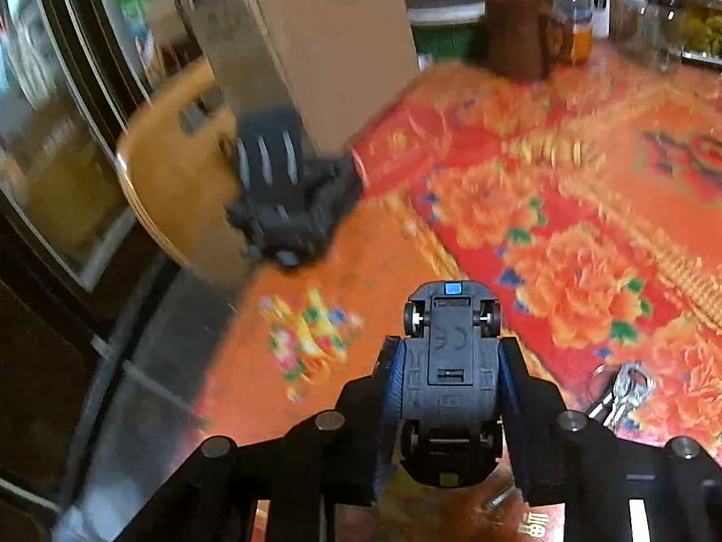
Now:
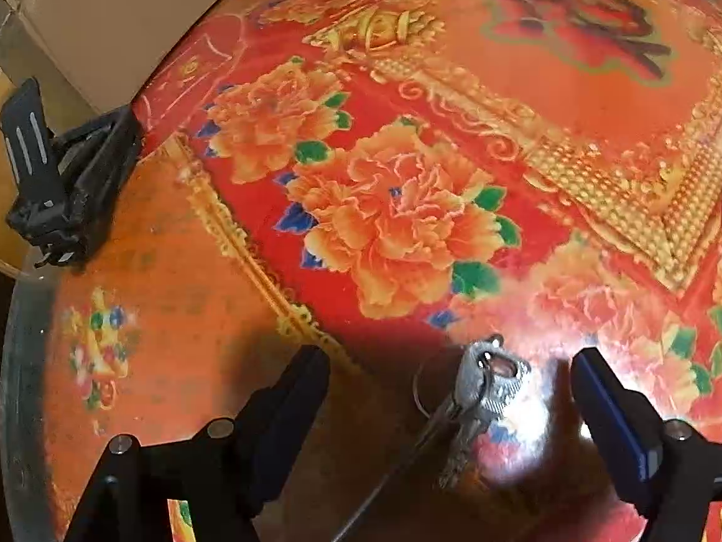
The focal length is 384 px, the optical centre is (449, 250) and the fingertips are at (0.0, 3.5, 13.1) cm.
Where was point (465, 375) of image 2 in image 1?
[621, 379]
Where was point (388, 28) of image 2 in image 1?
[566, 152]
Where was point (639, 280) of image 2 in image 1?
[718, 345]
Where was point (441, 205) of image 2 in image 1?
[606, 285]
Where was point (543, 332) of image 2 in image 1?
[660, 368]
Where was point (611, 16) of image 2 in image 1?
[719, 162]
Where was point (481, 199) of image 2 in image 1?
[630, 285]
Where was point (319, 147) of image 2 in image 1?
[525, 233]
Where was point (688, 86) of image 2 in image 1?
out of view
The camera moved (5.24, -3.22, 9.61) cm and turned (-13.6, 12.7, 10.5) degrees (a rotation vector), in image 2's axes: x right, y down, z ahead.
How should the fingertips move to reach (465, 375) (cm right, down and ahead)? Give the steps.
In image 1: (621, 379)
Lens distortion: too large to triangulate
Estimated depth ≈ 12.2 cm
Right of the camera = (x - centre x) × depth / focal length = (465 - 449) × 12.2 / 384 = 0.5 cm
Down from the camera = (y - centre y) × depth / focal length = (375 - 250) × 12.2 / 384 = 4.0 cm
From the fingertips = (right, down, depth) - fingertips = (0.5, 4.0, 12.2) - (0.0, 3.5, 13.1) = (0.5, 0.5, -0.9) cm
Between the fingers? yes
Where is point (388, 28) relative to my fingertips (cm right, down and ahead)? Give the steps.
In image 1: (566, 152)
Lens distortion: too large to triangulate
Estimated depth ≈ 23.1 cm
Right of the camera ≈ -4.2 cm
Down from the camera ≈ -15.3 cm
From the fingertips = (right, down, depth) - fingertips = (-4.2, -15.3, 23.1) - (0.0, 3.5, 13.1) = (-4.2, -18.8, 10.0) cm
Between the fingers? no
